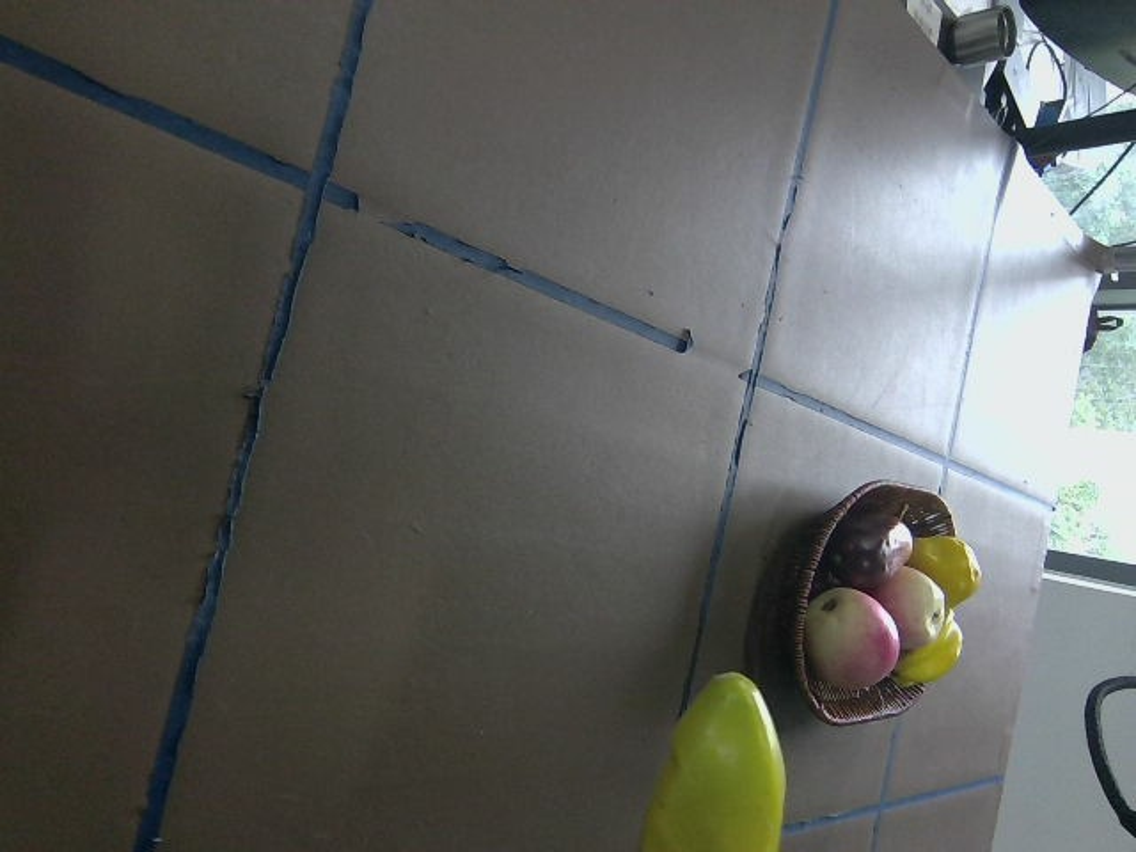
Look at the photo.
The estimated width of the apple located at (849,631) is 0.08 m.
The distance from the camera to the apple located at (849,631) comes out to 0.68 m.
